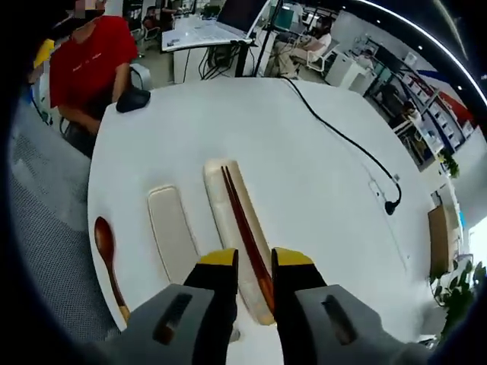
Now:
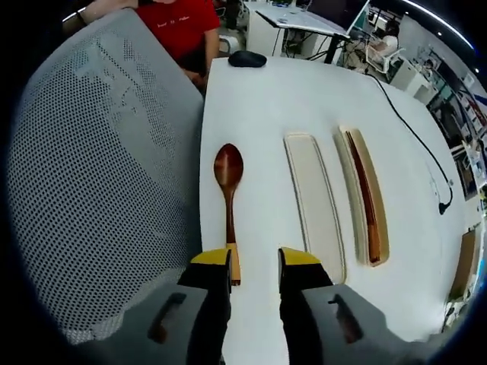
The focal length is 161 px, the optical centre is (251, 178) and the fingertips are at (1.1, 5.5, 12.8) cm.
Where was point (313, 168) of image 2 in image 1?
[178, 226]
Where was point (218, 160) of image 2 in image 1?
[95, 233]
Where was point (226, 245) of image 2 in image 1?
[119, 309]
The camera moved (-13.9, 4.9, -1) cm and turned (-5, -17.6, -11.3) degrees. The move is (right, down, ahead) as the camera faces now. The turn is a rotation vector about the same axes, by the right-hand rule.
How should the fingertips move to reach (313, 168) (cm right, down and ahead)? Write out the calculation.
Match in image 1: (178, 226)
Lens distortion: too large to triangulate
Estimated depth ≈ 23.2 cm
Right of the camera ≈ 9.5 cm
Down from the camera ≈ -1.5 cm
Offset = (right, down, depth) - fingertips = (9.5, -1.5, 23.2) - (1.1, 5.5, 12.8) = (8.4, -7.0, 10.4) cm
Is that point where the fingertips would close? no
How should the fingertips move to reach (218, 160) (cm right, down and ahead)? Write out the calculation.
Match in image 1: (95, 233)
Lens distortion: too large to triangulate
Estimated depth ≈ 21.7 cm
Right of the camera = (x - centre x) · depth / focal length = (218 - 251) · 21.7 / 161 = -4.4 cm
Down from the camera = (y - centre y) · depth / focal length = (160 - 178) · 21.7 / 161 = -2.4 cm
Offset = (right, down, depth) - fingertips = (-4.4, -2.4, 21.7) - (1.1, 5.5, 12.8) = (-5.5, -7.9, 8.9) cm
Is that point where the fingertips would close? no
